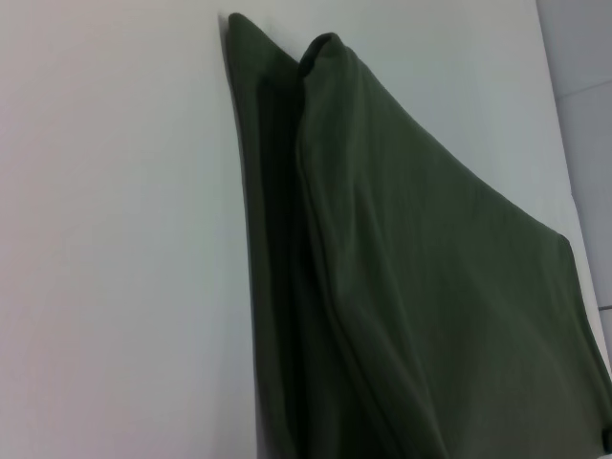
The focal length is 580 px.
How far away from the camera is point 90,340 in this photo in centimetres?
14.5

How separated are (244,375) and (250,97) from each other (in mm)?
104

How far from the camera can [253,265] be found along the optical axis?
20.4 cm

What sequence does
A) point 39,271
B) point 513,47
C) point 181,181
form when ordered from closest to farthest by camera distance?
1. point 39,271
2. point 181,181
3. point 513,47

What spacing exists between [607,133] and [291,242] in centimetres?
87.4

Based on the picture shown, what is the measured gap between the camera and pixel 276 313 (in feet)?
0.682

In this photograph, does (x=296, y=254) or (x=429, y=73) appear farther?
(x=429, y=73)

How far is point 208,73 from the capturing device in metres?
0.210

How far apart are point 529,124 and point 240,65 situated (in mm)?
598

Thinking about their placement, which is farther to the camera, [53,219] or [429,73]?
[429,73]

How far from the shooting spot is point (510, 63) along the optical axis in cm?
71.4

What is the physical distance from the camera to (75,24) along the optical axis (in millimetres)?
165

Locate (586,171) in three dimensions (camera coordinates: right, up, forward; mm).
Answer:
(455, 97, 932)

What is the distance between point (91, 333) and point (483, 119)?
461 mm

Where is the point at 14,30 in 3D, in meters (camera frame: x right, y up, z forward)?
(-0.072, 0.051, 0.149)

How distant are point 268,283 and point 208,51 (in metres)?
0.088

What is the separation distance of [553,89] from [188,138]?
0.957 m

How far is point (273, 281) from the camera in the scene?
0.210 meters

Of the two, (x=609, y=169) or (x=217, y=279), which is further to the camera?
(x=609, y=169)

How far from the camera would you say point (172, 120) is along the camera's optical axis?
0.189m

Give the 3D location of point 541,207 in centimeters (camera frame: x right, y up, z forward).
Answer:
(27.6, 2.8, 67.0)

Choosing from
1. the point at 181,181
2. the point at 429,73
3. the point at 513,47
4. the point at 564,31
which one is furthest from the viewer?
the point at 564,31

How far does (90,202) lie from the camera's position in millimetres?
155
